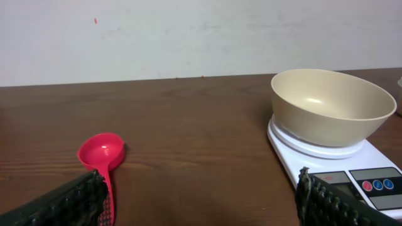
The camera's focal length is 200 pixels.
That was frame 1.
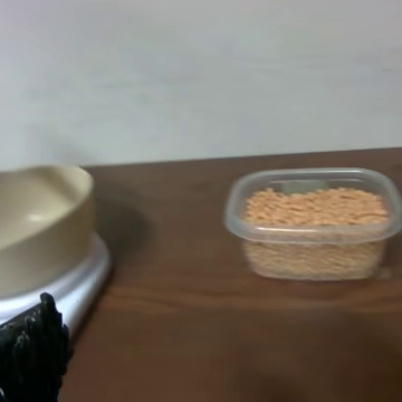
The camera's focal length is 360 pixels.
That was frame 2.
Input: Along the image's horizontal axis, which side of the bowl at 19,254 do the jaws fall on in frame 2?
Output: Right
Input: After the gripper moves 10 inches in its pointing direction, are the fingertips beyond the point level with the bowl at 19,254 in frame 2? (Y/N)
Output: Y
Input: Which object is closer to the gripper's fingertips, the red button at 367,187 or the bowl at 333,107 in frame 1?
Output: The red button
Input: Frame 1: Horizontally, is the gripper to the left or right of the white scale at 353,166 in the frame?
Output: Left
